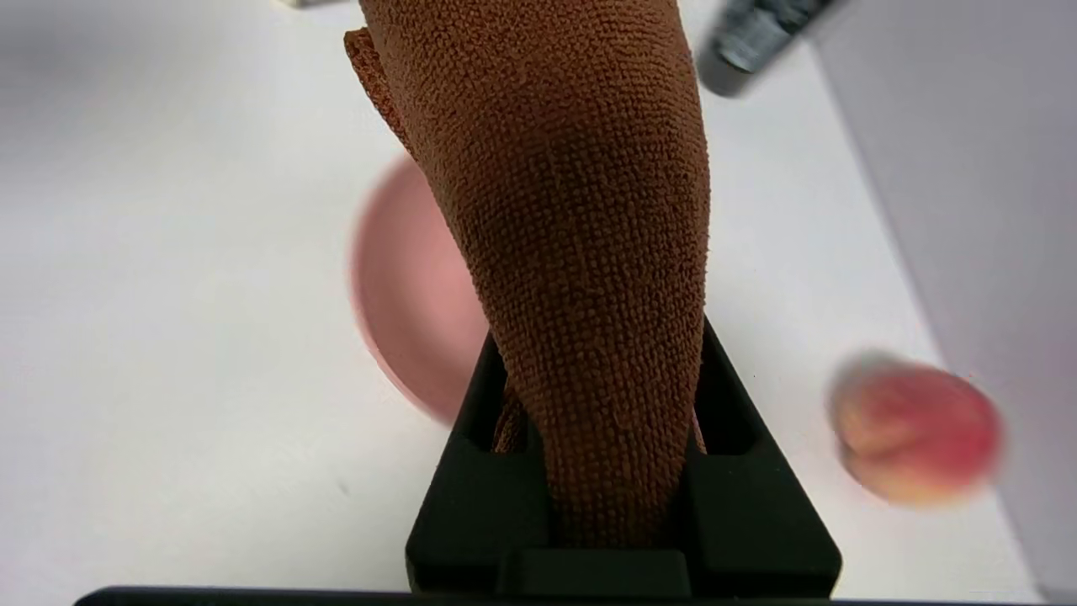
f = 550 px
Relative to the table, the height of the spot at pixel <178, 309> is 0 millimeters.
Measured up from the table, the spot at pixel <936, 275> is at 18 millimeters.
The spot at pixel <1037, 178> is 96 millimeters above the table.
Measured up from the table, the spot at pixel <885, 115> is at 30 millimeters.
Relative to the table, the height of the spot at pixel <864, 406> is 37 millimeters.
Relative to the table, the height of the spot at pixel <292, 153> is 0 millimeters.
